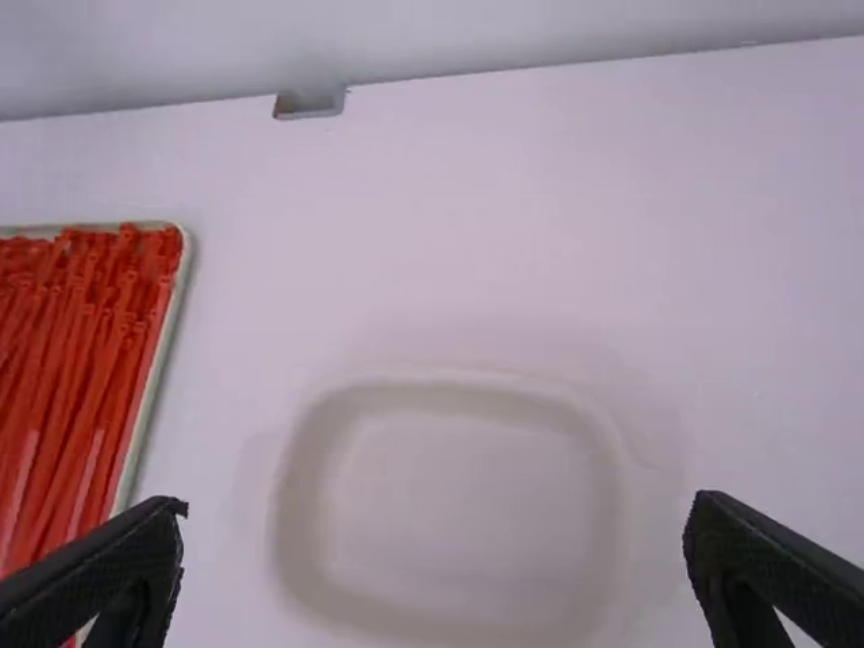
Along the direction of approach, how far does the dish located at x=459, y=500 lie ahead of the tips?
163 millimetres.

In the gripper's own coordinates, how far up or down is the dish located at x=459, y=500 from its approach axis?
150 millimetres down.

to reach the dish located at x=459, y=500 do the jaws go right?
Yep.

